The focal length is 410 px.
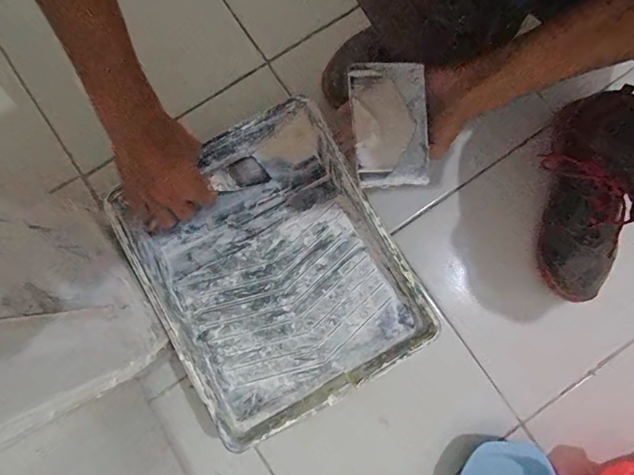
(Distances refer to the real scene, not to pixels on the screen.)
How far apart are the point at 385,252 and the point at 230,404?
26.2 cm

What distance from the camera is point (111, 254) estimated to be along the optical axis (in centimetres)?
44.6

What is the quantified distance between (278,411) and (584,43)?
49.1 centimetres

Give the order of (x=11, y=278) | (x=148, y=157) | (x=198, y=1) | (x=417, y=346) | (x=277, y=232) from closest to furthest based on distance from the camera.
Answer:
(x=11, y=278) → (x=148, y=157) → (x=417, y=346) → (x=277, y=232) → (x=198, y=1)

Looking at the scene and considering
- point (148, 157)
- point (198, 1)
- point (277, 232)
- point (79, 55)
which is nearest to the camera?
point (79, 55)

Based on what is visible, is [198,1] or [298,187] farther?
[198,1]

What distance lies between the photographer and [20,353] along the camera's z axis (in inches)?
9.55

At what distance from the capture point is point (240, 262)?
51.7 centimetres

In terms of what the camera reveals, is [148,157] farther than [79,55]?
Yes

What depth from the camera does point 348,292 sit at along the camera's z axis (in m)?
0.506

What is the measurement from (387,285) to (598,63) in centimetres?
31.0

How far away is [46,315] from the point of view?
0.285 m

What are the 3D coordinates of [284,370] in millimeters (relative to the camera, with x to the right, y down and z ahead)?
(-39, 161, 490)

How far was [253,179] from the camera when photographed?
540 mm

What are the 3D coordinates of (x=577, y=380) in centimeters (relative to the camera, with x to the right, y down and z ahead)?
(35.6, 19.5, 55.4)

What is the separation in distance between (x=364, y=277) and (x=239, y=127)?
242mm

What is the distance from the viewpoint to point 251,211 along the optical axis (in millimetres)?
547

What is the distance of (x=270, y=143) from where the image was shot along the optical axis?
558 mm

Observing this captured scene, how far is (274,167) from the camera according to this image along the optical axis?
561mm

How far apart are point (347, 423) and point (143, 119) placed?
49.8 cm

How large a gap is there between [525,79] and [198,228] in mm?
415

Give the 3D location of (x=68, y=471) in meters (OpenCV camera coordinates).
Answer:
(-0.245, 0.231, 0.401)

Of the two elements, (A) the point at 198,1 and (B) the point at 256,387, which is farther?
(A) the point at 198,1
